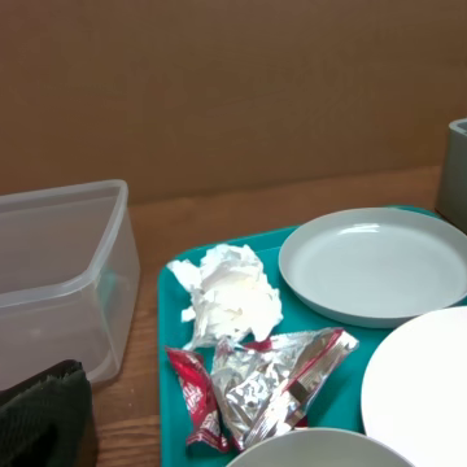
<question>which way do i move the gripper sideways to get away from the red-and-silver wrapper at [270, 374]?</question>
<answer>Right</answer>
<question>In the picture, do the jaws of the gripper sit to the left or to the right of the white plate at [380, 265]?</question>
<answer>Left</answer>
<question>In the frame, which way do you look from the red-and-silver wrapper to find the white plate at [380, 265]: down or up?</question>
<answer>Up</answer>
<question>quick depth q: does the red-and-silver wrapper need to go farther from the cam or closer to the cam to get to the white plate at [380, 265]?</question>
<answer>Farther</answer>
